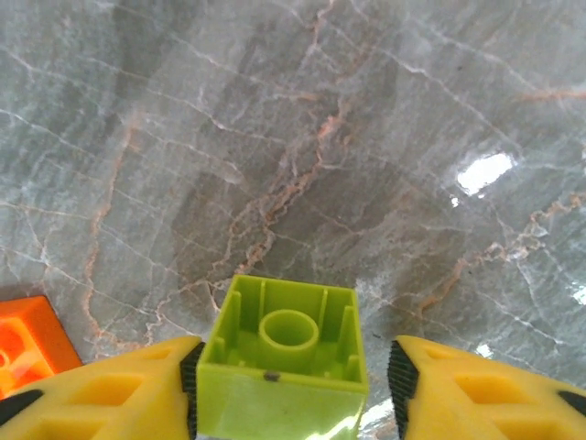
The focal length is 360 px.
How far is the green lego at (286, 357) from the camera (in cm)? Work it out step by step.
Physical size ~ 3.2 cm
Edges: (200, 357), (363, 357)
Apparent size = 363 - 200 = 163 px
Distance from the camera = focal length * physical size / apparent size = 360 * 3.2 / 163 = 7.1 cm
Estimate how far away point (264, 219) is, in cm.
8.7
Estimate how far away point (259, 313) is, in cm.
8.8
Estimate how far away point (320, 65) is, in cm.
7.3
